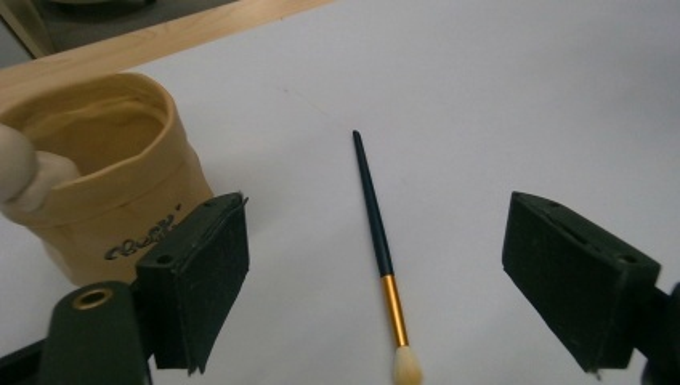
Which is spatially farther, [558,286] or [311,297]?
[311,297]

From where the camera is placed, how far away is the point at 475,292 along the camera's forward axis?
0.602 ft

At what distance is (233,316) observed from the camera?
17.5 cm

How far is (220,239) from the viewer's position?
0.080m

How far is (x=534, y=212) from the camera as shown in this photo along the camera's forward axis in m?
0.083

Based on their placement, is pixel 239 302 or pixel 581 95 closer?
pixel 239 302

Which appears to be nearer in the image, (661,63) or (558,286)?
(558,286)

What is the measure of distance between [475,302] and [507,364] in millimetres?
31

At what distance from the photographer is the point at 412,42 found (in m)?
0.319

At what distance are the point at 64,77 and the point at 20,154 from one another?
0.861 ft

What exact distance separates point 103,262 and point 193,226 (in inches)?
4.52

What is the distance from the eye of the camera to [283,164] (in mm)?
233

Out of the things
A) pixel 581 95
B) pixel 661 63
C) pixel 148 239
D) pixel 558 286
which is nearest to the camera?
pixel 558 286

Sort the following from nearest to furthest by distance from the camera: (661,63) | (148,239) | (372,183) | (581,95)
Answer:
(148,239) < (372,183) < (581,95) < (661,63)

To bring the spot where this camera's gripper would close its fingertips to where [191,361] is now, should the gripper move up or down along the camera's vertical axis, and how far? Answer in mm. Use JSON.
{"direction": "down", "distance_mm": 26}

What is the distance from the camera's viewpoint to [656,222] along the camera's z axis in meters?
0.210

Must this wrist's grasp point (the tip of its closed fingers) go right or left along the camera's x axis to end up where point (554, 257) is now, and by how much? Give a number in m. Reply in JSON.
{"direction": "right", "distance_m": 0.039}

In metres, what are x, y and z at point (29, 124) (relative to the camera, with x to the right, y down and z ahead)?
(-0.137, -0.030, 0.152)

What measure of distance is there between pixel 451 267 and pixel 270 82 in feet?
0.651

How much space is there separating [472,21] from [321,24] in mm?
149

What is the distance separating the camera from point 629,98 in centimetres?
27.7

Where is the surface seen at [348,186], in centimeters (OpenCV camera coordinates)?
(0.5, -0.4, 22.3)

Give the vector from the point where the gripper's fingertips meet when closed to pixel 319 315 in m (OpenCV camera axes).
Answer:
(-0.020, 0.054, 0.062)

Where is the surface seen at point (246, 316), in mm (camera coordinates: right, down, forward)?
(-47, 62, 175)

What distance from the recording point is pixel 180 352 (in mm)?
66

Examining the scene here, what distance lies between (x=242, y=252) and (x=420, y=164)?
0.548 ft

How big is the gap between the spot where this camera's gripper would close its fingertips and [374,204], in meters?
0.097
